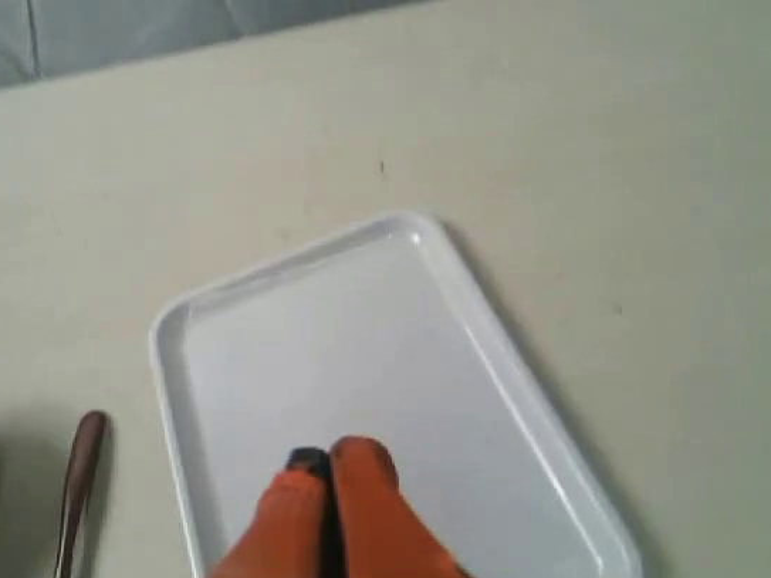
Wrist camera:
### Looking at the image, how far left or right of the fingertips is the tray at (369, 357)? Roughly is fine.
Right 28 mm

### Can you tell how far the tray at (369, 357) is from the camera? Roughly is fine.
406 mm

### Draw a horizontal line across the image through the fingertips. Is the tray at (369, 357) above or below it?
Above

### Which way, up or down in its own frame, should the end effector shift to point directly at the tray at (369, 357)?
Down

